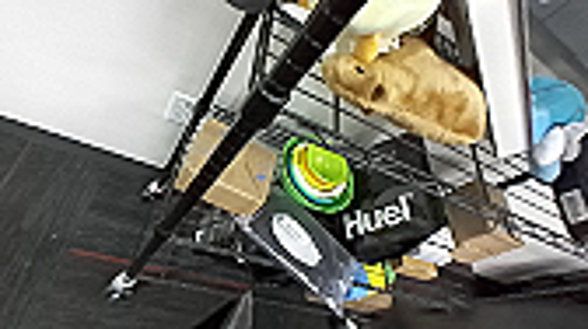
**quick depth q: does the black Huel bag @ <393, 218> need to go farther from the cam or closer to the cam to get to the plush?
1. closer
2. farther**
1

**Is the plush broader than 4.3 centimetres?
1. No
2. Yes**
2

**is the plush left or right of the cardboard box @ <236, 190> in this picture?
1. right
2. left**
1

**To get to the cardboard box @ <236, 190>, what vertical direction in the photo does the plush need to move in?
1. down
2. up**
1

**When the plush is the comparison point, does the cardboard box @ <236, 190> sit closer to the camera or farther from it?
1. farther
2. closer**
1

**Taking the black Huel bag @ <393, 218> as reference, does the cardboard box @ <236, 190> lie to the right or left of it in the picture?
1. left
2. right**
1

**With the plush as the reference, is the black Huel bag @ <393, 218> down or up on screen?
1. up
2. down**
2

